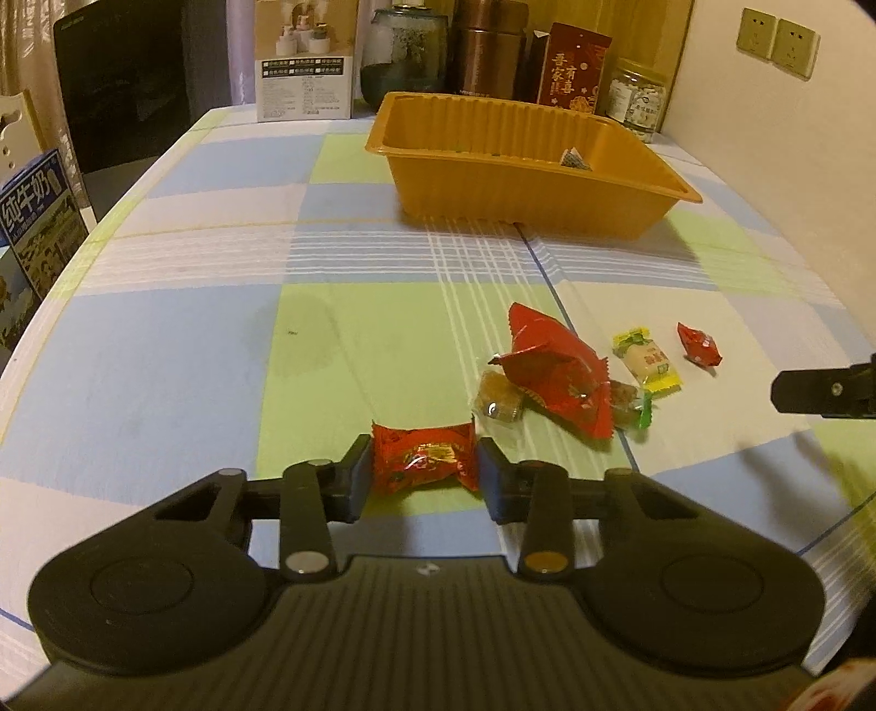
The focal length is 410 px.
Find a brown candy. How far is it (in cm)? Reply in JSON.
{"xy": [499, 402], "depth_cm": 18.6}
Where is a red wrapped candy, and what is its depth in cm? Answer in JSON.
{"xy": [421, 456], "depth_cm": 15.8}
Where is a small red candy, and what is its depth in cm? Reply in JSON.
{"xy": [698, 345], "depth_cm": 22.1}
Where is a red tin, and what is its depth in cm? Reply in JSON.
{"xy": [570, 65], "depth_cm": 48.8}
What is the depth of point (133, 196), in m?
0.322
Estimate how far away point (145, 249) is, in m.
0.262
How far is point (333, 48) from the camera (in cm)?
41.1
